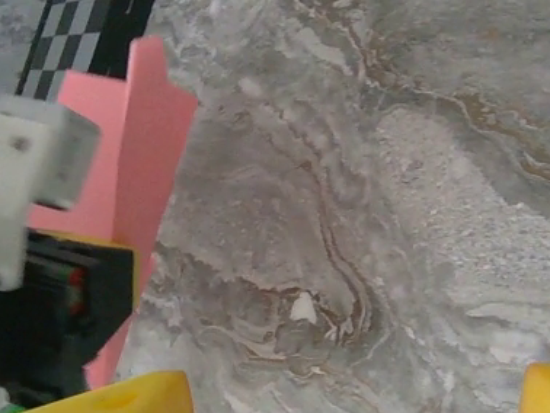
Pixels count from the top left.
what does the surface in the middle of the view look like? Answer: it's a grey, stone-like surface with wavy brown and whitish veins.
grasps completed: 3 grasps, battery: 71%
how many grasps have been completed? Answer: 3 grasps
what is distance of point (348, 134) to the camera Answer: The depth of point (348, 134) is 34.7cm.
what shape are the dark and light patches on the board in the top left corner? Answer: squares
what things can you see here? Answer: a pink folded piece, part of a checkered board, yellow gripper tips, a grey and black device, and a marbled surface
